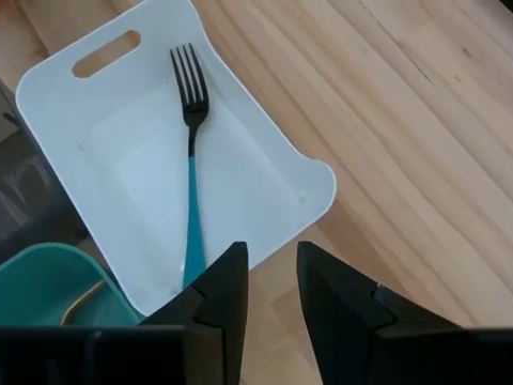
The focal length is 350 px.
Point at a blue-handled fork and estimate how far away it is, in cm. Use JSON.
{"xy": [190, 170], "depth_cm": 29.0}
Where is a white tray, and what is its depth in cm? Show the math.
Position in the image: (306, 183)
Edges: (76, 207), (255, 100)
Size in the image = √((255 − 76)² + (207 − 100)²) = 209 px
Real size ≈ 15.1 cm
Distance = focal length × real size / size in the image = 350 × 15.1 / 209 = 25.3 cm
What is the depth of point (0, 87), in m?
0.26
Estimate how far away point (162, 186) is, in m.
0.29
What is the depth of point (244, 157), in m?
0.30
